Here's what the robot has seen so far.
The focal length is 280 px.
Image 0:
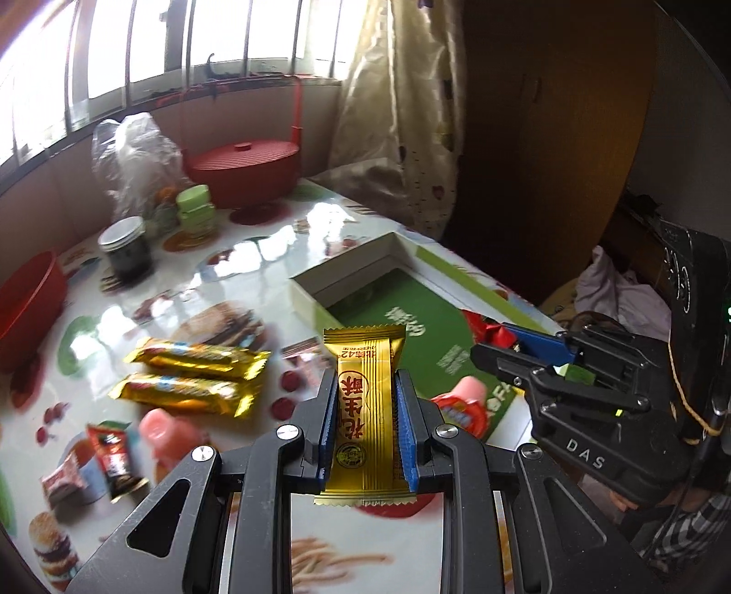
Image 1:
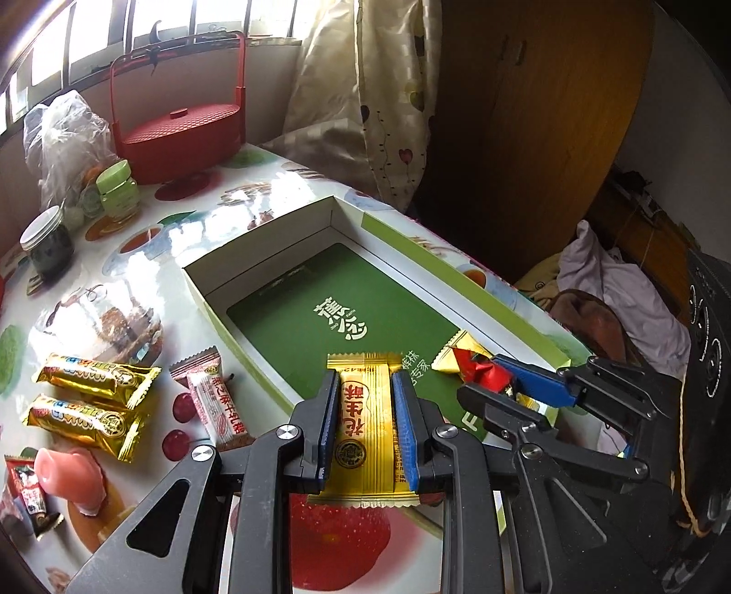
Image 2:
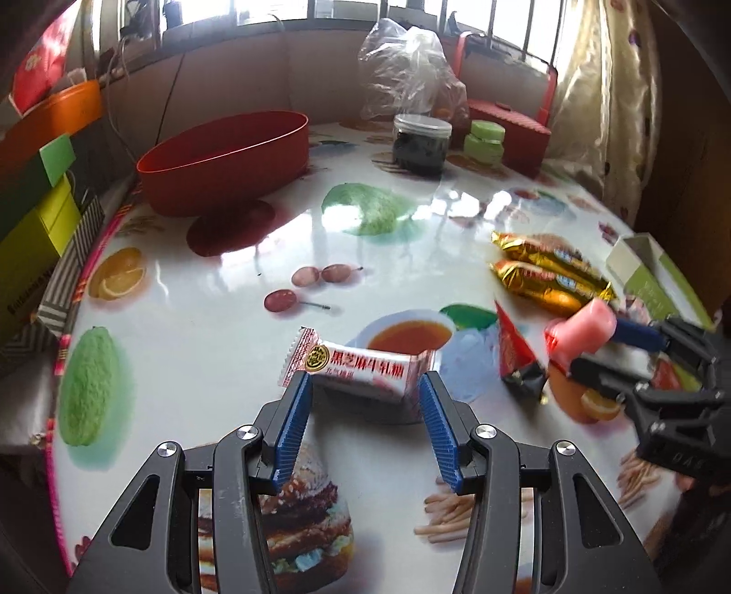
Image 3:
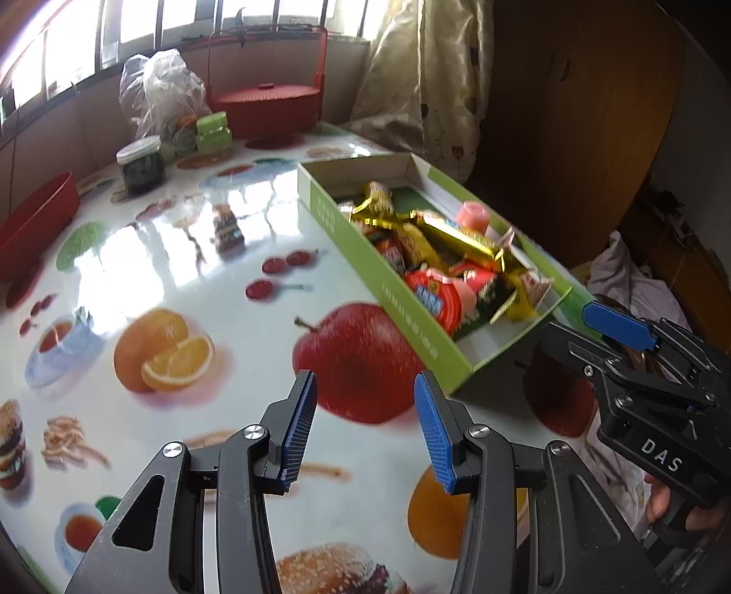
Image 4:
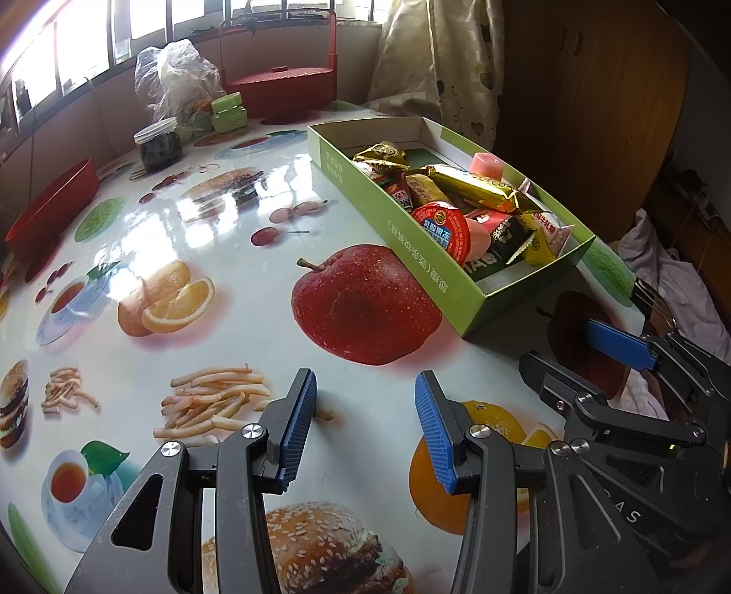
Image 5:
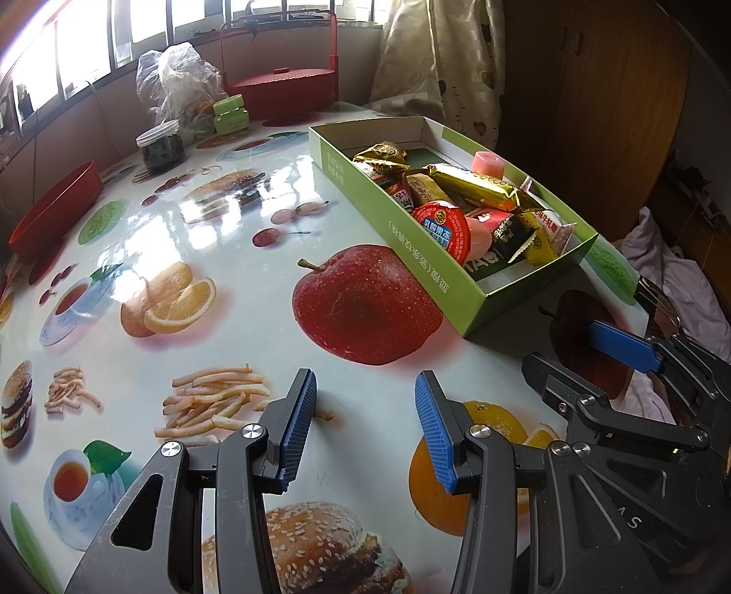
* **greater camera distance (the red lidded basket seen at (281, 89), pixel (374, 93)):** Pixel (374, 93)
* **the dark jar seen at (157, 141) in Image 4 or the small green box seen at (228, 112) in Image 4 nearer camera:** The dark jar
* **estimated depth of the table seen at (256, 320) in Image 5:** 14.9 cm
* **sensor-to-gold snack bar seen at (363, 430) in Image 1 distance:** 9.9 cm
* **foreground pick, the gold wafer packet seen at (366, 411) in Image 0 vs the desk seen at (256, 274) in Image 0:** The gold wafer packet
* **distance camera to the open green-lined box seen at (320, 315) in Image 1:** 19.8 cm
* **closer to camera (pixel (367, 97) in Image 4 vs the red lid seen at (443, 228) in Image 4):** The red lid seen at (443, 228) in Image 4
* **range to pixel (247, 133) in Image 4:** 33.5 cm
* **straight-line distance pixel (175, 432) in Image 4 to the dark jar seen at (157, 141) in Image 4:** 38.5 cm
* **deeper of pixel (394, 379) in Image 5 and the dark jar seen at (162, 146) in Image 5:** The dark jar seen at (162, 146) in Image 5
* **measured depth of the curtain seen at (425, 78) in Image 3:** 52.2 cm
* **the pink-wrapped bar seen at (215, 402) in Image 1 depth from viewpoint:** 13.1 cm
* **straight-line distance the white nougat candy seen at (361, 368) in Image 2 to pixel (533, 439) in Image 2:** 10.5 cm
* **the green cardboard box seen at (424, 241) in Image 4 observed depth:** 14.5 cm
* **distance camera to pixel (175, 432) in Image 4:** 10.6 cm
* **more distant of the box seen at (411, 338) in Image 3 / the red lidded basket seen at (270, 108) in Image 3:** The red lidded basket
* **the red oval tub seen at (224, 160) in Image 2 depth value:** 19.9 cm
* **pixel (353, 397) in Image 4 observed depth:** 12.6 cm
